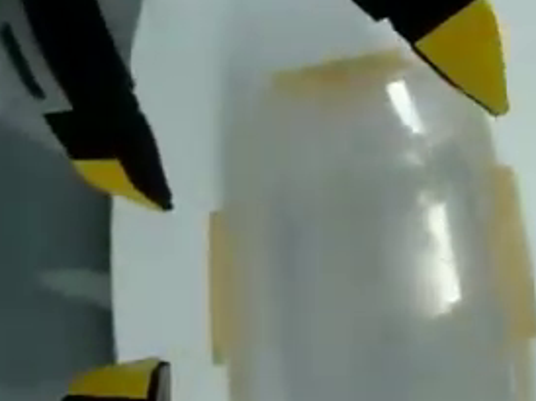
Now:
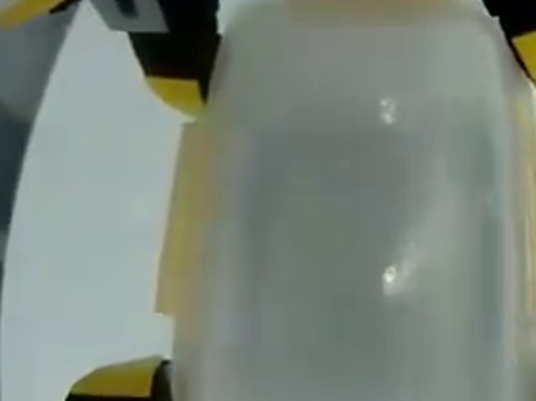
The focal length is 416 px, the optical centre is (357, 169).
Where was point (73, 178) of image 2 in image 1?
[170, 115]
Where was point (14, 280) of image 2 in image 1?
[123, 212]
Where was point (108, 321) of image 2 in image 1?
[221, 202]
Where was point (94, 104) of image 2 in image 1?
[177, 62]
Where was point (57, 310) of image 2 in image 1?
[170, 215]
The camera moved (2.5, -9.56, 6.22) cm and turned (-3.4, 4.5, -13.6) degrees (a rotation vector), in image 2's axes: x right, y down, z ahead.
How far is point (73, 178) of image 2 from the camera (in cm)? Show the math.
Same point in image 1: (170, 115)
Lens distortion: too large to triangulate
Depth by eye ≈ 20.5 cm
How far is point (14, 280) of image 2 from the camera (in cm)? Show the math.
Same point in image 1: (123, 212)
Lens distortion: too large to triangulate
Depth by eye ≈ 18.5 cm
